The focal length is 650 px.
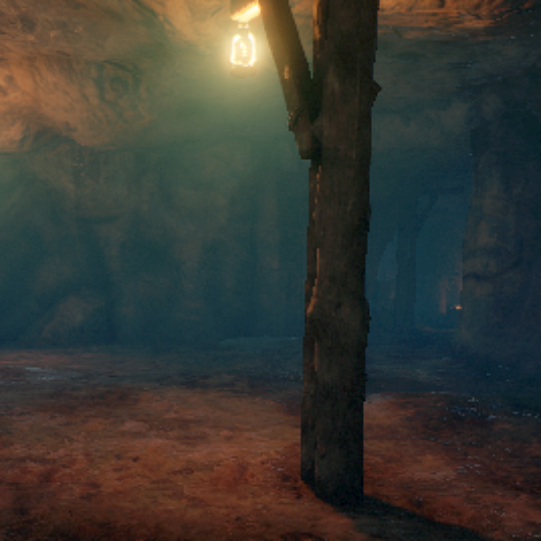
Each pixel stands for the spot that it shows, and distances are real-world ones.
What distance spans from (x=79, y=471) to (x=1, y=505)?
2.93 feet

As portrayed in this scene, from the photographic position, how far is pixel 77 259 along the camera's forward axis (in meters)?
17.1

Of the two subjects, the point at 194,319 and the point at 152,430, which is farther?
the point at 194,319

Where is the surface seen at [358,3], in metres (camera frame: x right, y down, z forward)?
(0.55, -1.80, 4.87)

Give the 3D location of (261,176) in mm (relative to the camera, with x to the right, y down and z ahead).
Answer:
(-386, -2444, 18053)

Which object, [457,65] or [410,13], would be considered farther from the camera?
[457,65]

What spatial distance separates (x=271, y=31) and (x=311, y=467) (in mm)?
3471

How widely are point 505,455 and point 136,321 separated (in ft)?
38.1

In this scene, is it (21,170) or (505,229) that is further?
(21,170)

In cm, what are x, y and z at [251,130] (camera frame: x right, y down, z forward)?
(-58, -323, 1590)

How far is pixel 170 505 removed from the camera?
4.43m

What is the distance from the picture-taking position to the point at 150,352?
14128 mm

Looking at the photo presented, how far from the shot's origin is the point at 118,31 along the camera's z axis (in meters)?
9.34

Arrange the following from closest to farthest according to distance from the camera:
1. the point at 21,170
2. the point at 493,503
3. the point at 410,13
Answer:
the point at 493,503
the point at 410,13
the point at 21,170

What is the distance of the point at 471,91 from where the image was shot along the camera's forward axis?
1331 centimetres

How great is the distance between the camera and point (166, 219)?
55.2 ft

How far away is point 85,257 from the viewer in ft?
56.2

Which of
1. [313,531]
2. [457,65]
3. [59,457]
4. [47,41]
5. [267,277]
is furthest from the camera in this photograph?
[267,277]

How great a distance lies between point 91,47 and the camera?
9845 mm

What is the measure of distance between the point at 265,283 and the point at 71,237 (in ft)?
17.9

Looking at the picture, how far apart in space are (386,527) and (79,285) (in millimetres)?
14209

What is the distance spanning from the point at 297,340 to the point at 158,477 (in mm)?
10978

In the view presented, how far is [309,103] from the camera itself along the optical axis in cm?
506
